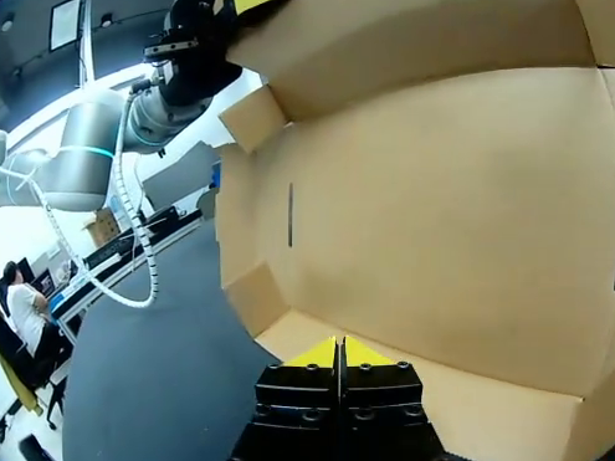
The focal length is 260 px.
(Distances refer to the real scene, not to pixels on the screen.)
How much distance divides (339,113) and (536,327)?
148 mm

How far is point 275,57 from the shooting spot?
5.79 inches

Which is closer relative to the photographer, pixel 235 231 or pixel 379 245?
pixel 379 245

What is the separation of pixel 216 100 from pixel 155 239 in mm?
2826

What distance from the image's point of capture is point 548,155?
0.199 ft

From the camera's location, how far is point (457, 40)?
0.252ft

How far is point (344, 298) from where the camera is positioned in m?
0.142

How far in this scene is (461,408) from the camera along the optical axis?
72 millimetres

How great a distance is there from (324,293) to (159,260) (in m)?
0.467

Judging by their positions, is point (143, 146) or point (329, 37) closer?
point (329, 37)

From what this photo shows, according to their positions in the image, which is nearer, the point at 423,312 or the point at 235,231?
the point at 423,312

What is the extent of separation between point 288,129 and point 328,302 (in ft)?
0.403

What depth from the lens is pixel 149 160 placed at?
2.672 meters

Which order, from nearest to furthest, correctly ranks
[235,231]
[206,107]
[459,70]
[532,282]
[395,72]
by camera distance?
[532,282] → [459,70] → [395,72] → [235,231] → [206,107]

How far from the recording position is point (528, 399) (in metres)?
0.057

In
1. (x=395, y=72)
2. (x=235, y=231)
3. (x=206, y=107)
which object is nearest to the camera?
(x=395, y=72)

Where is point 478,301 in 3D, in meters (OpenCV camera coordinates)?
(0.066, 0.027, 0.084)

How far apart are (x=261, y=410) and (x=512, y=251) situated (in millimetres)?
103

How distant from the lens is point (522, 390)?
0.062 m

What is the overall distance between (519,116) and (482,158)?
0.082 feet

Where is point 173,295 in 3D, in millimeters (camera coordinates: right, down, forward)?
(-170, 76, 289)

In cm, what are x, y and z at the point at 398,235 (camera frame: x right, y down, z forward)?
(4.1, 0.2, 11.4)

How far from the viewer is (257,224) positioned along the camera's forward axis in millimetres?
197
